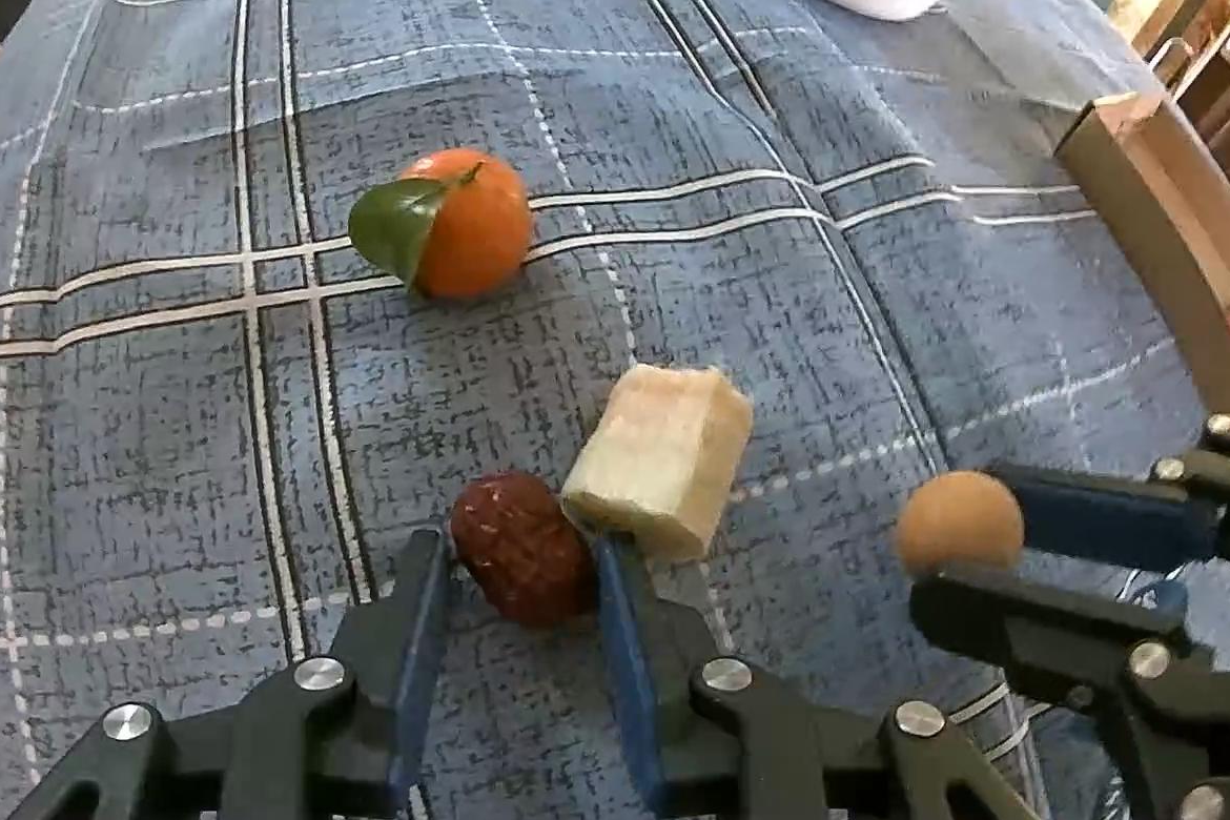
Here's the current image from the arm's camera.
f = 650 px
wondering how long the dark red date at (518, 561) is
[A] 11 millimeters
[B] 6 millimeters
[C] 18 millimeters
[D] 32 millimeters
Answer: D
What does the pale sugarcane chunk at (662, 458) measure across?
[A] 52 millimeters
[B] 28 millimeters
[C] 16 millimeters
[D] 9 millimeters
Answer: B
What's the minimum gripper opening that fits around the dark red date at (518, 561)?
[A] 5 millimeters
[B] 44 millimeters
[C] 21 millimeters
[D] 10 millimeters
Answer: C
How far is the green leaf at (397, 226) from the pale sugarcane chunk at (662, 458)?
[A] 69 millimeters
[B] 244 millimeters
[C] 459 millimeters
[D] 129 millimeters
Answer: A
